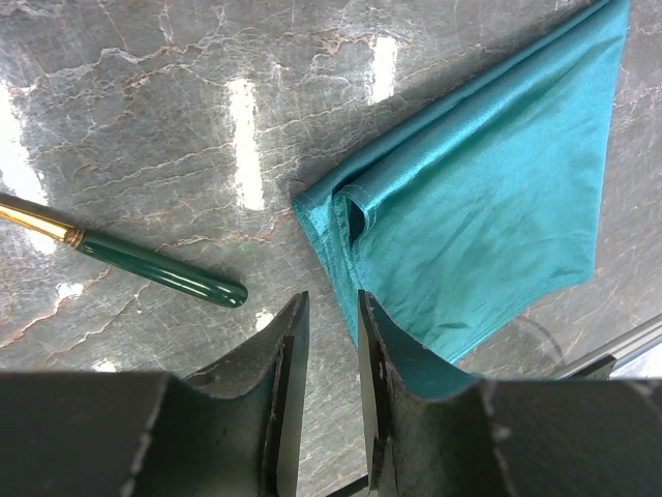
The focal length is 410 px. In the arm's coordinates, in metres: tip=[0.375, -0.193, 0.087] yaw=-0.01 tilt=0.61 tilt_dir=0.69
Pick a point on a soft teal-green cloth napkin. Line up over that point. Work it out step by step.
Soft teal-green cloth napkin: at (462, 216)
Going straight down, the gripper lands at: (263, 222)
Error right in the picture ≈ 0.142 m
Error up in the picture ≈ -0.028 m
Picture right, in the arm's axes = (cos(yaw), sin(yaw)) = (cos(-0.01), sin(-0.01)) = (1.000, -0.010)
Picture up, in the arm's axes = (-sin(yaw), cos(yaw)) = (0.010, 1.000)
Move = error right · picture right + error up · picture up = 0.142 · (1.000, -0.010) + (-0.028) · (0.010, 1.000) = (0.142, -0.029) m
Goal = tip + move = (0.375, -0.193) + (0.142, -0.029) = (0.517, -0.222) m
Length of the move = √(0.142² + (-0.029)²) = 0.145 m
Lined up to begin with (within 0.02 m)? 0.145 ≥ 0.02, so no
